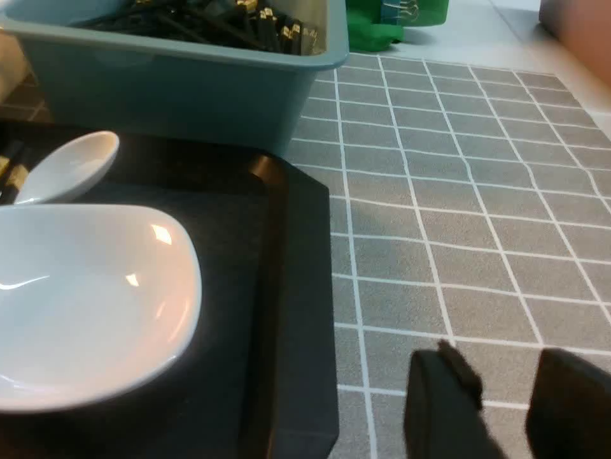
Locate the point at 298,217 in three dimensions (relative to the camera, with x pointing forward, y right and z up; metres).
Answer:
(0.351, -0.004, 0.008)

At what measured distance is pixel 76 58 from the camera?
1.247ft

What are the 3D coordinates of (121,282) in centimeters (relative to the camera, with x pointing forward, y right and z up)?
(32.1, -10.3, -3.0)

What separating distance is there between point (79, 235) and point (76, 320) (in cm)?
5.3

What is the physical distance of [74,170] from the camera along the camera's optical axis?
37.3 cm

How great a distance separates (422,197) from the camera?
45.5cm

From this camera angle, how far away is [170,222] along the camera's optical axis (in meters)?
0.32

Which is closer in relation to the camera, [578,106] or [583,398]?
[583,398]

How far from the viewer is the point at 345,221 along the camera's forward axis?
0.42m

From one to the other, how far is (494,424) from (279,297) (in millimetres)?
126

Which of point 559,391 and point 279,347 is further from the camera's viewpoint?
point 279,347

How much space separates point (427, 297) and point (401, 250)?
4.5cm

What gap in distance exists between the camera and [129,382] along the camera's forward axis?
0.784ft

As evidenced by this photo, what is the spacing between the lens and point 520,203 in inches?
18.40

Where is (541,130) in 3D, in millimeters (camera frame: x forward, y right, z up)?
(580, 231, 97)

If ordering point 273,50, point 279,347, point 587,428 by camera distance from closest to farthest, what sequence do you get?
point 587,428 < point 279,347 < point 273,50

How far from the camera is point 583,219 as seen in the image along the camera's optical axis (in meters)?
0.46

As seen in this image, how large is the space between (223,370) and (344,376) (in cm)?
6.4

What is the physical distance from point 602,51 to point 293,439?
643mm

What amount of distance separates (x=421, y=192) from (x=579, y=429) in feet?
1.22

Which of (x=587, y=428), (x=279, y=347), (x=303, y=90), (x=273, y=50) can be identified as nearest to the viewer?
(x=587, y=428)

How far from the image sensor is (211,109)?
0.41 meters

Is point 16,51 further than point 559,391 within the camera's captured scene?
Yes
